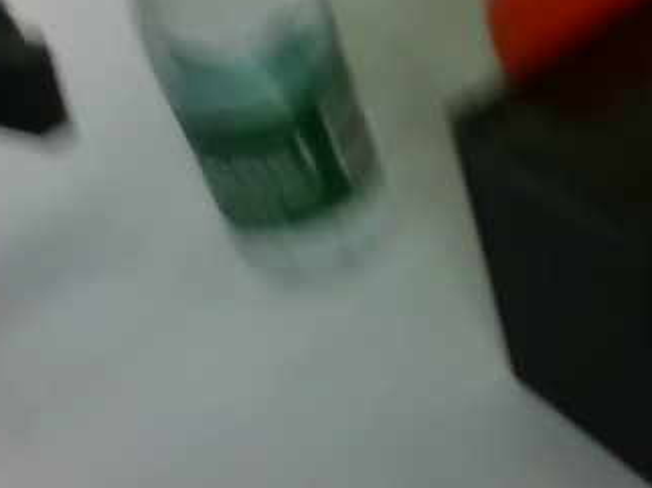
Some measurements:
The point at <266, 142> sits 40.0 cm from the camera.
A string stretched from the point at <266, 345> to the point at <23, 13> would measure 28.3 cm.
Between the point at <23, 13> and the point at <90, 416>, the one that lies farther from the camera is the point at <23, 13>.
